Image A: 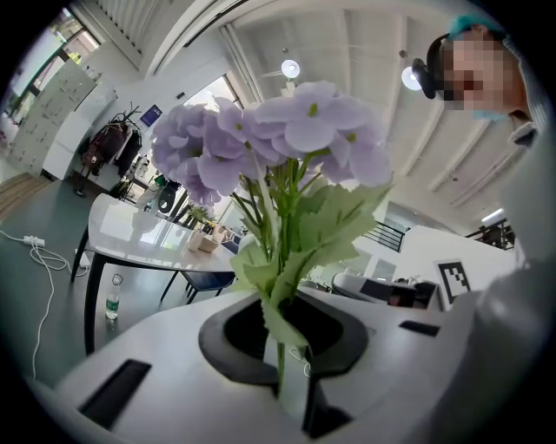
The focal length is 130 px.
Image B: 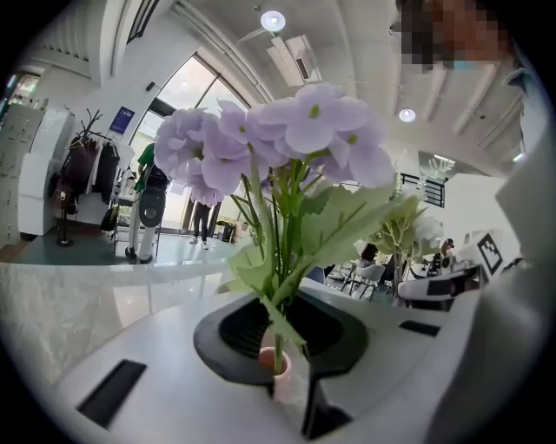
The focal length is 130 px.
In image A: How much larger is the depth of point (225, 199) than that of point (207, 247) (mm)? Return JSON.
{"answer_mm": 4203}
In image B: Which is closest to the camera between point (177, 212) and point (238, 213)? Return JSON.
{"answer": "point (177, 212)"}
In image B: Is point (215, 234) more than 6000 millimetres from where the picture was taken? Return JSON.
{"answer": false}
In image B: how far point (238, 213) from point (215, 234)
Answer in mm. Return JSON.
{"answer_mm": 1141}
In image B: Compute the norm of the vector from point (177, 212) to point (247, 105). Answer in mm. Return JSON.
{"answer_mm": 4121}
